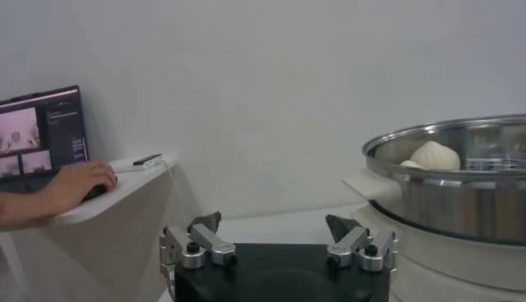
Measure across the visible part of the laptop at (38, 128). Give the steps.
Physical span ≈ 24.1 cm
Edge pixels: (33, 94), (46, 179)
Span in pixels = sqrt((46 - 33)^2 + (179 - 94)^2) = 86 px
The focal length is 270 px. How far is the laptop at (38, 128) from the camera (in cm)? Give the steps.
Distance = focal length * physical span / span in pixels = 270 * 24.1 / 86 = 75.7 cm
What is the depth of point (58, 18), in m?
0.721
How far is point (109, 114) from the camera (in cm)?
75.8
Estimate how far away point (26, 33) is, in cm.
74.2
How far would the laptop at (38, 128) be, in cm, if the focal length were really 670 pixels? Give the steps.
Distance = focal length * physical span / span in pixels = 670 * 24.1 / 86 = 187.8 cm
